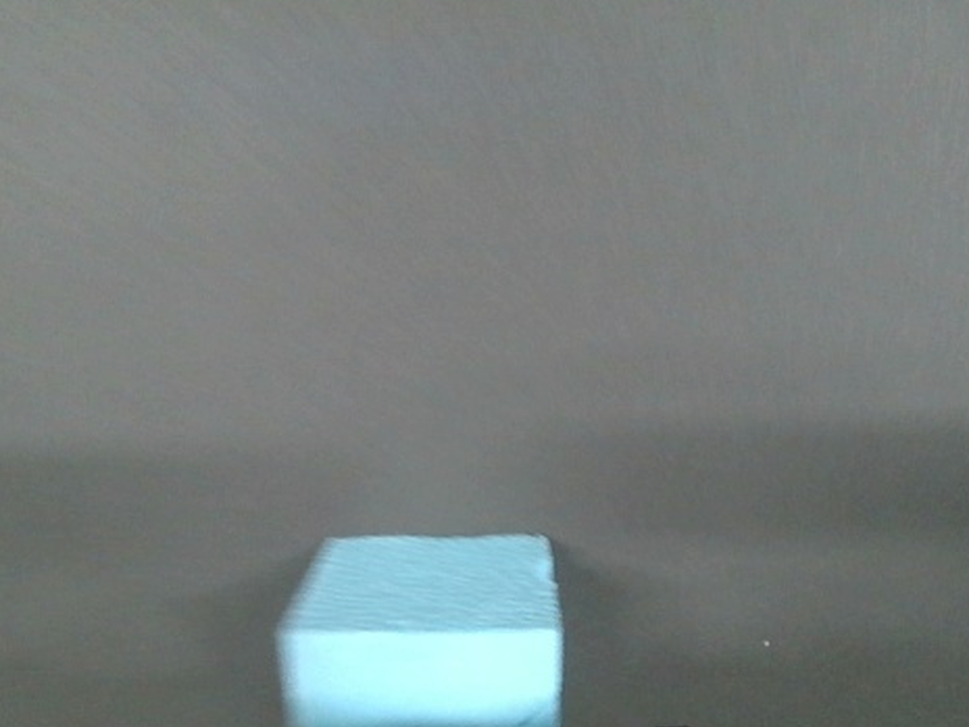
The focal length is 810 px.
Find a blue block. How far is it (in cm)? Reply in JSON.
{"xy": [419, 644], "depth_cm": 16.7}
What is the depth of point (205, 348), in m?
0.207
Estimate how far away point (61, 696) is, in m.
0.235
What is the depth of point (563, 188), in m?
0.196
